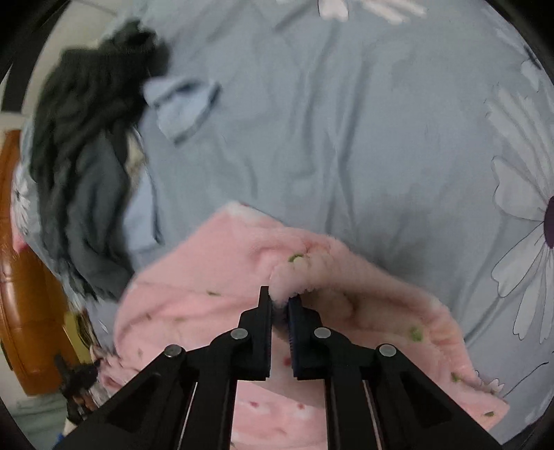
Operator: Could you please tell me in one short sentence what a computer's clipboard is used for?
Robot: It temporarily holds copied or cut content so that it can be pasted elsewhere.
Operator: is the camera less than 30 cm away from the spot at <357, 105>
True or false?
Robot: True.
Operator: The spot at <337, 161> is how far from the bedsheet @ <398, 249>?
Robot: 7.9 cm.
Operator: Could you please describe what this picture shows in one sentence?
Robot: A black gripper is holding a bunched-up piece of pink patterned fabric above a grey-blue cloth printed with large white flowers, with some dark grey fabric lying to the left.
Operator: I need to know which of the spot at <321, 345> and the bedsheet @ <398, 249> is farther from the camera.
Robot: The bedsheet @ <398, 249>.
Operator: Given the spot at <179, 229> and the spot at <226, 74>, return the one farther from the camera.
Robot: The spot at <179, 229>.
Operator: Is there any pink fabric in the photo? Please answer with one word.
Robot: Yes
